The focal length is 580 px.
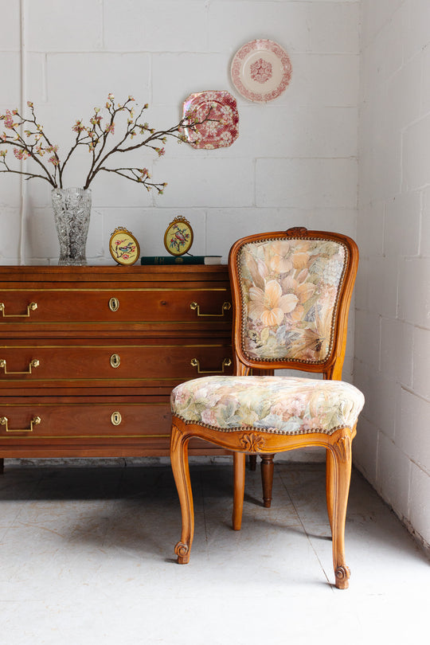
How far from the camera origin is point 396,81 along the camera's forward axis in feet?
7.56

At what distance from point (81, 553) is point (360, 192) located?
2.01 metres

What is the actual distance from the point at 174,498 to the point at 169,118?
5.76 feet

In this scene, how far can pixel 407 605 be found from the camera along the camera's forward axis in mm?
1688

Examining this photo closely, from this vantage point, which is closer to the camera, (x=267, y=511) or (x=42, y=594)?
(x=42, y=594)

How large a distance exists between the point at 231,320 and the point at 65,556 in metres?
1.05

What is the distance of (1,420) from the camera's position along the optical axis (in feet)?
7.48

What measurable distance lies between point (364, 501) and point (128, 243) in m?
1.48

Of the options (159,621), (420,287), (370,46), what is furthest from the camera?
(370,46)

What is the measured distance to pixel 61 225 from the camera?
8.03ft

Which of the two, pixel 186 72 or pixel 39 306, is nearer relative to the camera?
pixel 39 306

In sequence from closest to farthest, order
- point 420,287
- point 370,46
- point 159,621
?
point 159,621
point 420,287
point 370,46

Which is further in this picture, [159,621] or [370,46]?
[370,46]

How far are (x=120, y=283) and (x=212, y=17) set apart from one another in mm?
1428

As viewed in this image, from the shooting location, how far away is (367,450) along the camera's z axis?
270 cm

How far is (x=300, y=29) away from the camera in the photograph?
9.07 feet

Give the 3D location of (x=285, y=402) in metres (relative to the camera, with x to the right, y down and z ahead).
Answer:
(0.21, 0.23, 1.70)

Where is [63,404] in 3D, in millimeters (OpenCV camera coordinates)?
(-598, 325, 2289)

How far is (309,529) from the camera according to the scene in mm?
2170

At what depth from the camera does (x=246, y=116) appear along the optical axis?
2.79 m

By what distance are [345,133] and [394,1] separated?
62 cm

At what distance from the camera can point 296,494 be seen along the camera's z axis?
2502 millimetres

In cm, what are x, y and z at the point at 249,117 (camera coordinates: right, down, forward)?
(17, -99, 279)
